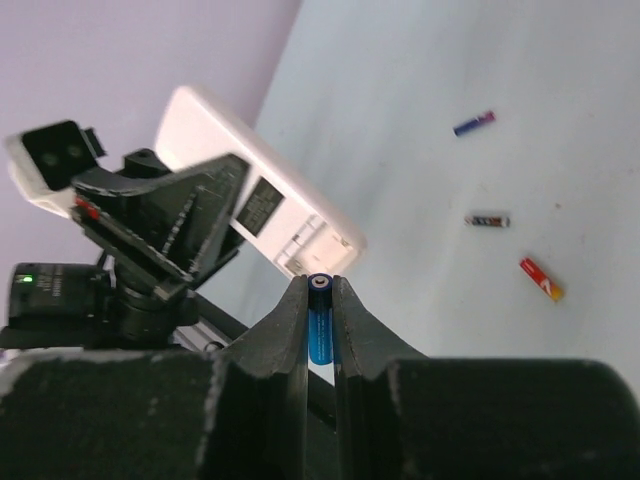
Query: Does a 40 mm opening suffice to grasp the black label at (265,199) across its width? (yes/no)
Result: yes
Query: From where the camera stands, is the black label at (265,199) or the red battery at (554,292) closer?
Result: the black label
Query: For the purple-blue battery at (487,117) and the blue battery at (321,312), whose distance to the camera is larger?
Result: the purple-blue battery
